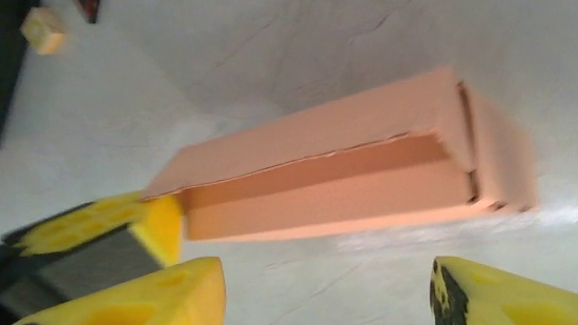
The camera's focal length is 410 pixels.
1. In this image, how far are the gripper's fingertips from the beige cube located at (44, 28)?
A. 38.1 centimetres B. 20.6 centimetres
A.
